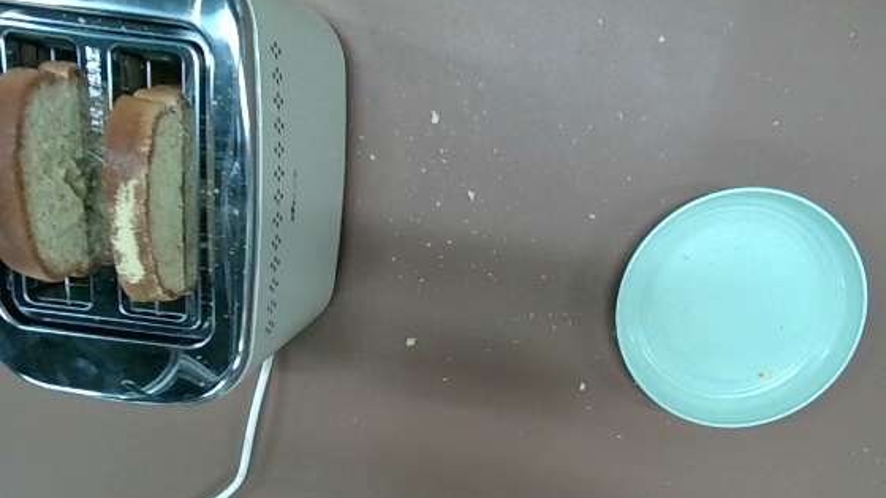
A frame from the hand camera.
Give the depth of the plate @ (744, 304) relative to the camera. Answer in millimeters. approximately 501 millimeters
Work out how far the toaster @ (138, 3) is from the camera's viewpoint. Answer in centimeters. approximately 28.7 centimeters
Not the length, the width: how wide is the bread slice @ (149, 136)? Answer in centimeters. approximately 4.3 centimeters
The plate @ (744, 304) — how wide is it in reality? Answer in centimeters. approximately 19.9 centimeters
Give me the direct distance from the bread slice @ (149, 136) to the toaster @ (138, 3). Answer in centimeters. approximately 7.2 centimeters
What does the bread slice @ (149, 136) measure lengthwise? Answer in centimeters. approximately 9.9 centimeters
